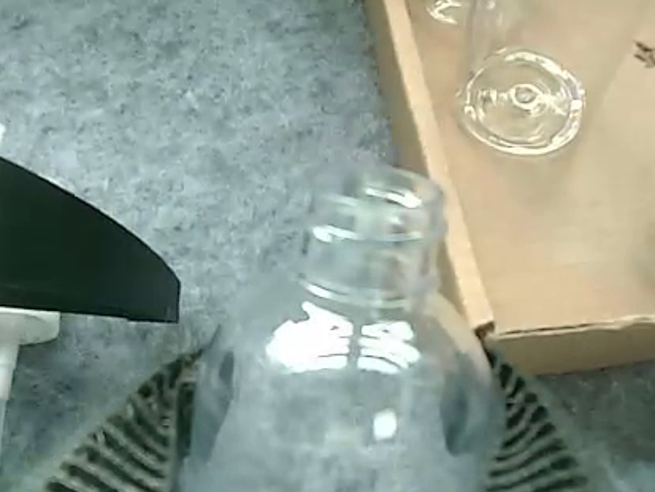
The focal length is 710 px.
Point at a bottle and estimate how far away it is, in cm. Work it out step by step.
Pixel: (346, 419)
Opposite edges: (197, 384), (492, 384)
Size in pixels = 492 - 197 = 295 px
Physical size: about 4.6 cm
Depth = focal length * physical size / size in pixels = 710 * 4.6 / 295 = 11.1 cm
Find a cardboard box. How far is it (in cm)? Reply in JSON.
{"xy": [649, 242], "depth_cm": 19.2}
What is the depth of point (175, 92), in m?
0.222
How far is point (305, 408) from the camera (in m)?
0.103
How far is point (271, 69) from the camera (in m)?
0.225
